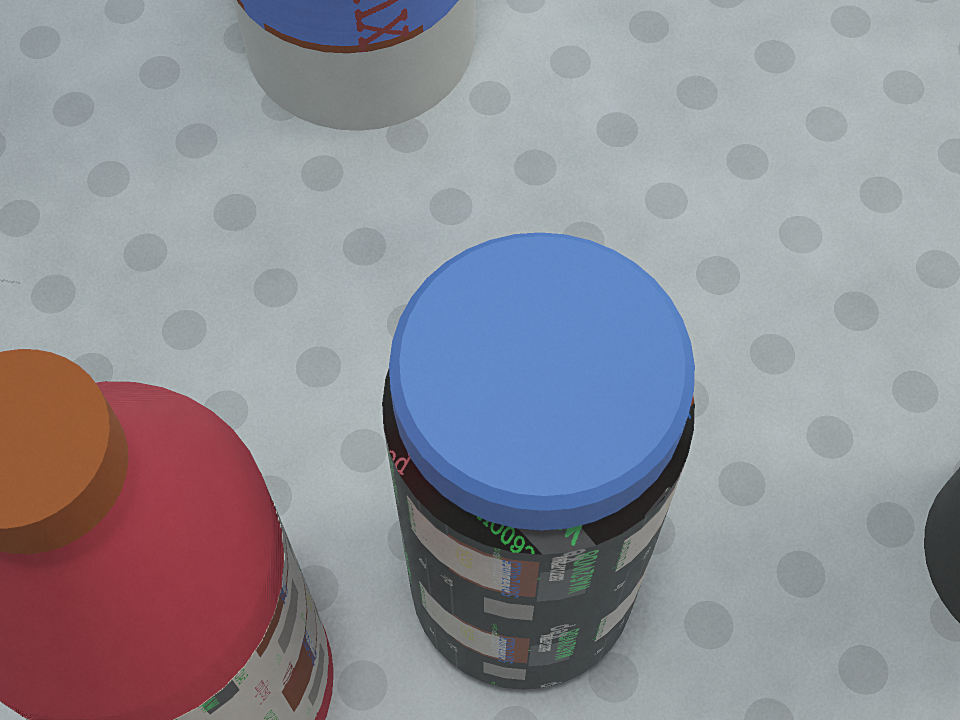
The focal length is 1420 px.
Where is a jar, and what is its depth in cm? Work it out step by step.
Pixel: (534, 450)
Endpoints: (389, 461), (685, 461)
Apparent size = 685 − 389 = 296 px
Actual size ≈ 5.6 cm
Distance from the camera = focal length × actual size / apparent size = 1420 × 5.6 / 296 = 26.9 cm
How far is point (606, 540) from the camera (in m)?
0.264
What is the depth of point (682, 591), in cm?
38.8
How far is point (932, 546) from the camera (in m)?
0.386
